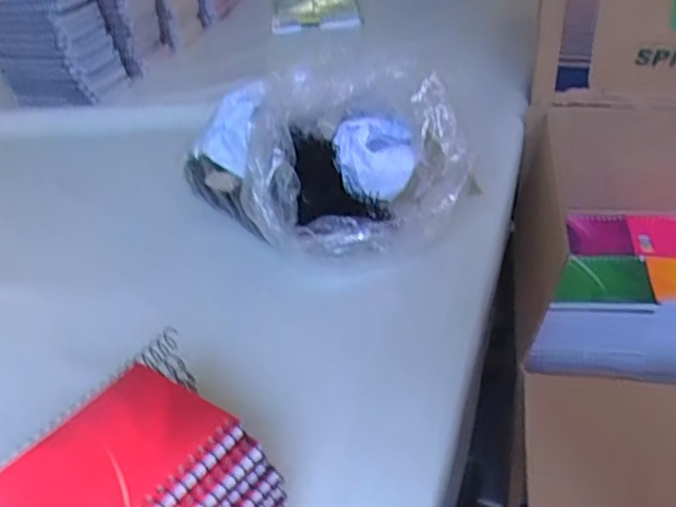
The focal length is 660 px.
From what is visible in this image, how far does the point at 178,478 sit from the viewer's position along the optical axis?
0.986 ft

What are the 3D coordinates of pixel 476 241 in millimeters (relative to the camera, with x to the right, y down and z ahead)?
(116, -10, 556)

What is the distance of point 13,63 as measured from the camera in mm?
881

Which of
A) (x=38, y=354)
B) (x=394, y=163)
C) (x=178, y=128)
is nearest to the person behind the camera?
(x=38, y=354)

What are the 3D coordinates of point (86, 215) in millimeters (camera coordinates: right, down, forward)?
(-246, -37, 648)

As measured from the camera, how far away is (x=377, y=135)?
1.924ft

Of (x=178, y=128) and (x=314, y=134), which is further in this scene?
(x=178, y=128)

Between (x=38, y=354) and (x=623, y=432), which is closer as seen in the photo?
(x=38, y=354)

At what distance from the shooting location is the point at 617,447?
1.823 feet

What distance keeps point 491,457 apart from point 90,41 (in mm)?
758

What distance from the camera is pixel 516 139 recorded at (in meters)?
0.801

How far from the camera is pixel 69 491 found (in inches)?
11.81

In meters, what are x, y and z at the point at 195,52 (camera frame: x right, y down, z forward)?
(-0.240, -0.338, 1.114)

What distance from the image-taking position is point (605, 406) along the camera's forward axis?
580 mm

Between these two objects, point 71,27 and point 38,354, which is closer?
point 38,354

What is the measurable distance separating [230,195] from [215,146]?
49mm

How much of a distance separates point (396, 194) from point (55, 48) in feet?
1.784

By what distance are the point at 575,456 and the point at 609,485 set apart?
0.033 meters

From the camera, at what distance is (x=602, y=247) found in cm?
84.2

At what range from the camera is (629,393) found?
584 mm

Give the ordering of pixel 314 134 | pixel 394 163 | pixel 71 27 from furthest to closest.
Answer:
pixel 71 27, pixel 314 134, pixel 394 163

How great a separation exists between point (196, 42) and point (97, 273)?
25.98 inches

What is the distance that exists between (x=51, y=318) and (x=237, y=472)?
29.1cm
